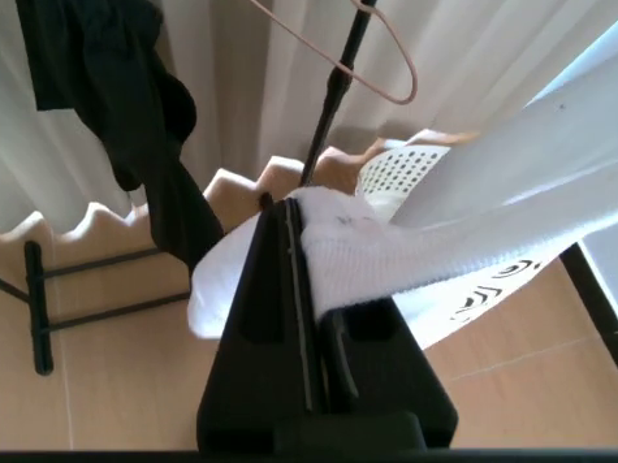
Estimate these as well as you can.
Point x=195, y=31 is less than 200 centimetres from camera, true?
Yes.

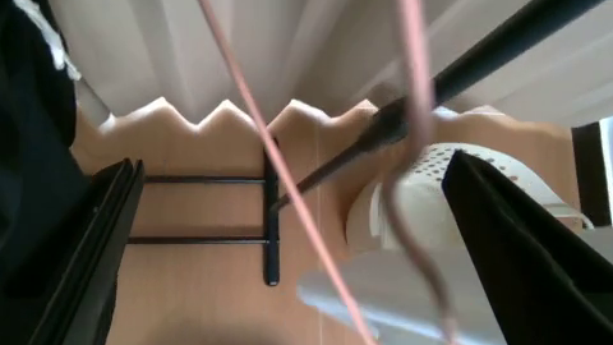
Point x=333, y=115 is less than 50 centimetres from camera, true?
No.

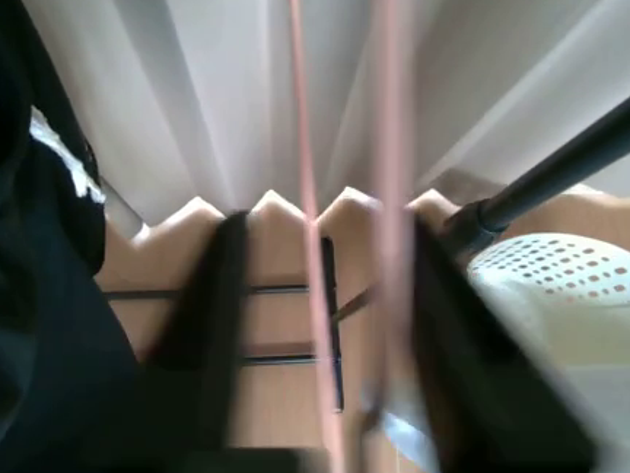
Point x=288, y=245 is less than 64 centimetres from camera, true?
No.

